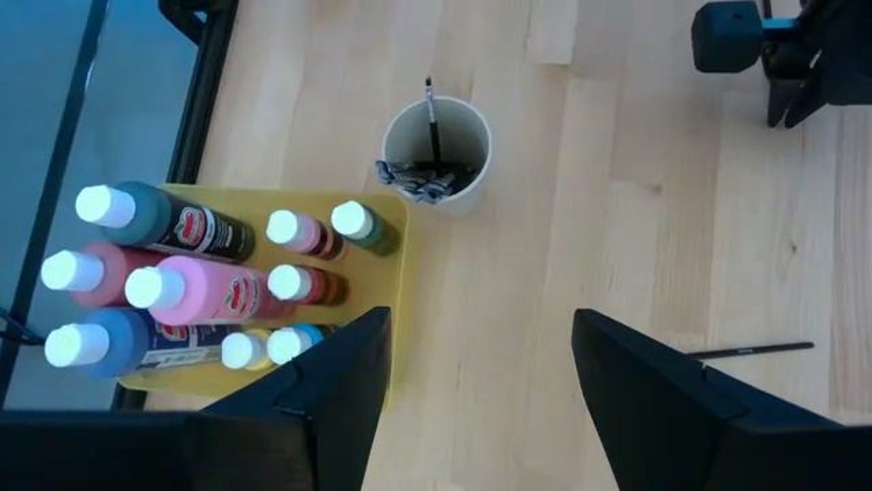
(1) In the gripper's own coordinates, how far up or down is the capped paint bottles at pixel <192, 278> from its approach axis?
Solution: The gripper should go 6.9 centimetres down.
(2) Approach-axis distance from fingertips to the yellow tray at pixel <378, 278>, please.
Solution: Estimated 30.0 centimetres.
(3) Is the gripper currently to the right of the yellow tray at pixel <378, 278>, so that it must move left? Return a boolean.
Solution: true
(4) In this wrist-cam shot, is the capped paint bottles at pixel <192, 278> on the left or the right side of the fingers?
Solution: Left, judging by the image.
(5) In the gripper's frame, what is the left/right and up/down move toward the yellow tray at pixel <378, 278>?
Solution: It's 7.2 centimetres left and 11.9 centimetres down in the gripper's frame.
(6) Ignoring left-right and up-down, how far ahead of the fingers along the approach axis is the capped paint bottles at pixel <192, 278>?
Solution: I'd say 18.5 centimetres.
